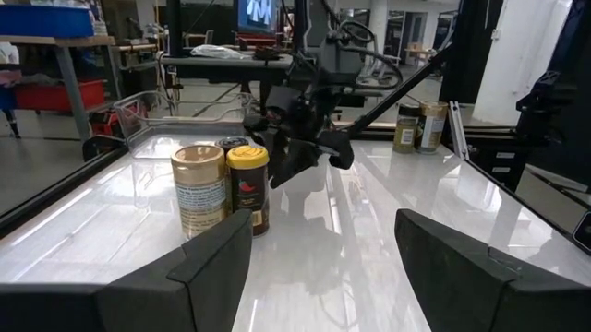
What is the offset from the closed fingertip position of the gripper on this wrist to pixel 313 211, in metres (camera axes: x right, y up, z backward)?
(0.013, -0.044, -0.335)

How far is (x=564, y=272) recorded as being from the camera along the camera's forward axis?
338mm

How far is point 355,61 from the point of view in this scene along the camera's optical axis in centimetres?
41.1

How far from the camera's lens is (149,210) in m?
0.433

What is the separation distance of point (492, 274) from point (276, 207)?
0.399 metres

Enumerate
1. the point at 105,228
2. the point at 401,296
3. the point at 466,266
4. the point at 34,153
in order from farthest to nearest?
the point at 34,153
the point at 105,228
the point at 401,296
the point at 466,266

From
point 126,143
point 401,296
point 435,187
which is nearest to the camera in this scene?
point 401,296

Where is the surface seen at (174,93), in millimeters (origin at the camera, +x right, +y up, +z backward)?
(-474, 290, -1138)

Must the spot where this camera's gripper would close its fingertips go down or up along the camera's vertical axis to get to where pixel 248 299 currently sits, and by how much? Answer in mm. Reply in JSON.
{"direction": "down", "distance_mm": 110}

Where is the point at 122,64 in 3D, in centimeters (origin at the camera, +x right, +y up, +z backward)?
(-204.6, 122.7, -345.0)

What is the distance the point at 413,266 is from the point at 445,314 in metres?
0.018

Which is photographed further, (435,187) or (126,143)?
(126,143)

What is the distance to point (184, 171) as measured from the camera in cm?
30.3

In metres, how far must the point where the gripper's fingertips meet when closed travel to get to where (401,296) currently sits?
0.242

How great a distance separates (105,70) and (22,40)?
829mm

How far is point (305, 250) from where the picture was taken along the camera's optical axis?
364mm

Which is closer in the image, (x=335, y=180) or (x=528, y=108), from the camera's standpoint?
(x=335, y=180)

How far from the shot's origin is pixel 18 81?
269.2 centimetres

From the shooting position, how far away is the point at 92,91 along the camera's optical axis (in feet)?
9.465

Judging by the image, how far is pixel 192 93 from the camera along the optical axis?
45.01 inches

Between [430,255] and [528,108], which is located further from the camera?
[528,108]

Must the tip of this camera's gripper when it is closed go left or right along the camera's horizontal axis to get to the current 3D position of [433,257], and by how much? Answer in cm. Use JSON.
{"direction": "right", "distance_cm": 2.7}

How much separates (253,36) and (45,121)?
3.772m

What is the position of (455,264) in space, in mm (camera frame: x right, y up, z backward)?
(38, -23, -72)

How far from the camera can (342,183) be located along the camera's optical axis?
53.0 cm

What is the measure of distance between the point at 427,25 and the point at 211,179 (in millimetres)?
4188

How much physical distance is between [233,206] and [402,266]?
0.696ft
